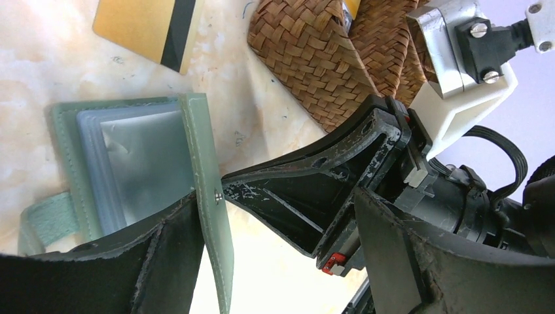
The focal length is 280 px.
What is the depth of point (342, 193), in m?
0.166
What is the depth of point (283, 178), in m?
0.177
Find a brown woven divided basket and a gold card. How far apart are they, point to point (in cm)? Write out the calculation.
Brown woven divided basket: pixel (334, 68), depth ≈ 20.6 cm
Gold card: pixel (149, 25), depth ≈ 16.1 cm
Difference in the image plane ≈ 11.5 cm
Depth difference = 20.6 - 16.1 = 4.5 cm
Distance = √(difference in the image plane² + depth difference²) = √(11.5² + 4.5²) = 12.3 cm
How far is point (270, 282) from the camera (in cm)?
25.8
